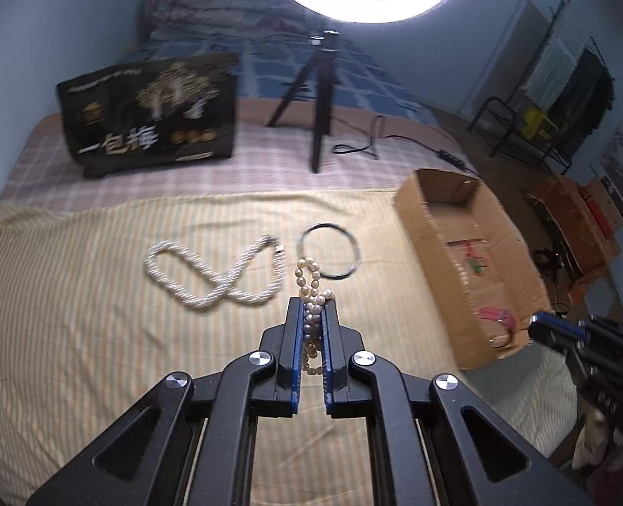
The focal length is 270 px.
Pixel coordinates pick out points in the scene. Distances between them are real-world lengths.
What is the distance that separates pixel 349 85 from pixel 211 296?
0.706 meters

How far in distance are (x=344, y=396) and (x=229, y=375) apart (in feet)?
0.111

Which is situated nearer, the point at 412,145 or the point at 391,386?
the point at 391,386

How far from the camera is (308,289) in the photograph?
13.1 cm

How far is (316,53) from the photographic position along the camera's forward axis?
0.276m

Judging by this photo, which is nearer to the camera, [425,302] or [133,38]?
[425,302]

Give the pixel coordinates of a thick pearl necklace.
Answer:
(217, 275)

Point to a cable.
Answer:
(371,148)

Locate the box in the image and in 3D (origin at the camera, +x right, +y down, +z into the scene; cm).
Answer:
[452,190], at (22.6, -9.8, 38.0)

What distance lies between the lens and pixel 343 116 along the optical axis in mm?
489

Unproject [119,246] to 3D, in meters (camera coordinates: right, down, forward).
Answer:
(-0.203, -0.004, 0.233)

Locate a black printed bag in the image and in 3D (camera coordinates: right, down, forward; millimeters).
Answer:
(152, 135), at (-198, -142, 266)

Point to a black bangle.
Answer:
(328, 251)

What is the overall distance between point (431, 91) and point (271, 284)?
2064 millimetres

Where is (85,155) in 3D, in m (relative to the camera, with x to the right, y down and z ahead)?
(-0.290, -0.119, 0.234)

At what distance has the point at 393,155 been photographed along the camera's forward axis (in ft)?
1.478

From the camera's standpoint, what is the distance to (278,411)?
6.7 centimetres

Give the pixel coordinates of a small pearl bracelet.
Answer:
[311,288]

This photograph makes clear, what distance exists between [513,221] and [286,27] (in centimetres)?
141.7

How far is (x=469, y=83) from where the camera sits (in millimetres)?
1523

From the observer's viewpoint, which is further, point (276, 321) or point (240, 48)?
point (240, 48)

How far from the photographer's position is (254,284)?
0.257m

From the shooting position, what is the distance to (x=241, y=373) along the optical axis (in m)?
0.073
